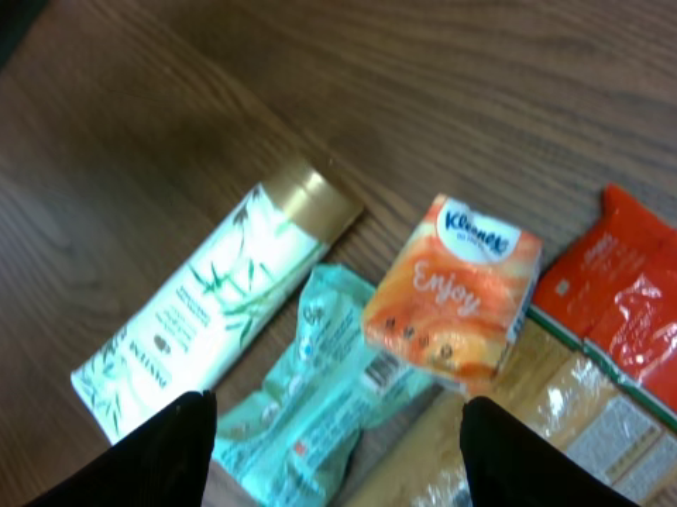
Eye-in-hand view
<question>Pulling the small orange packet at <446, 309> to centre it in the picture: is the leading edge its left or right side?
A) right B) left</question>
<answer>B</answer>
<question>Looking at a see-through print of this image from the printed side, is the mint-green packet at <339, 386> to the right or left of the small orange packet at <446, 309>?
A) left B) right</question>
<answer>A</answer>
